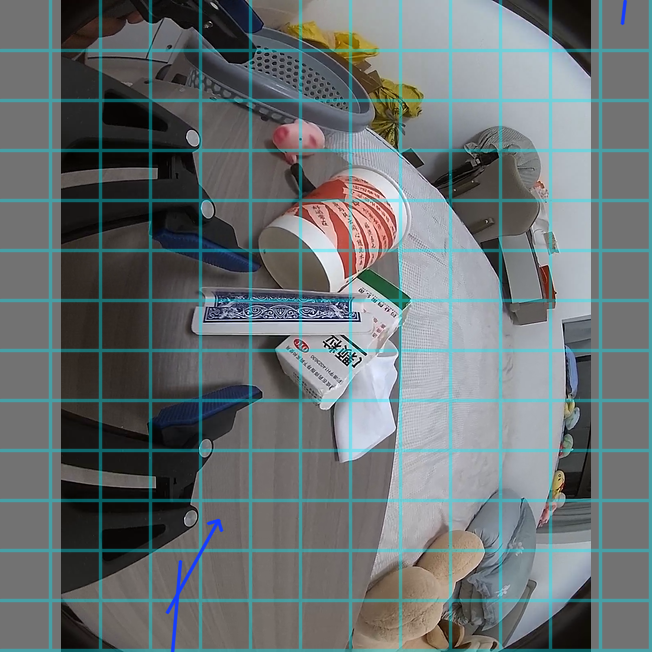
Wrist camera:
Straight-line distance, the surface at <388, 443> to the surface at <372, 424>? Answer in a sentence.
As the crow flies, the surface at <388, 443> to the surface at <372, 424> is 6.3 centimeters.

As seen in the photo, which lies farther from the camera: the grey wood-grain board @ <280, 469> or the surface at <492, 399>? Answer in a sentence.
Comparing how far the grey wood-grain board @ <280, 469> and the surface at <492, 399> are from the camera, the farther is the surface at <492, 399>.

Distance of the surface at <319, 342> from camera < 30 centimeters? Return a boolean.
True

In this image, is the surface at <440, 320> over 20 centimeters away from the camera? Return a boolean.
True

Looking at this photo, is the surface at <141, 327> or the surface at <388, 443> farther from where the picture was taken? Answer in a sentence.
Seen from the camera, of the surface at <141, 327> and the surface at <388, 443> the further one is the surface at <388, 443>.

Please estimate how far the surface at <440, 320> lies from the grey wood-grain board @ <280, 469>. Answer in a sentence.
A string stretched from the surface at <440, 320> to the grey wood-grain board @ <280, 469> would measure 48.4 centimeters.

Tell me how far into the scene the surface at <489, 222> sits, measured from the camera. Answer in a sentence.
Looking through the camera, the surface at <489, 222> is about 88.4 centimeters away.

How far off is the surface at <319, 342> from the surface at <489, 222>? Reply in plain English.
Straight-line distance, the surface at <489, 222> to the surface at <319, 342>: 122.9 centimeters.

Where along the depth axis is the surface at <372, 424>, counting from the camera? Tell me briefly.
The depth of the surface at <372, 424> is 16.3 centimeters.

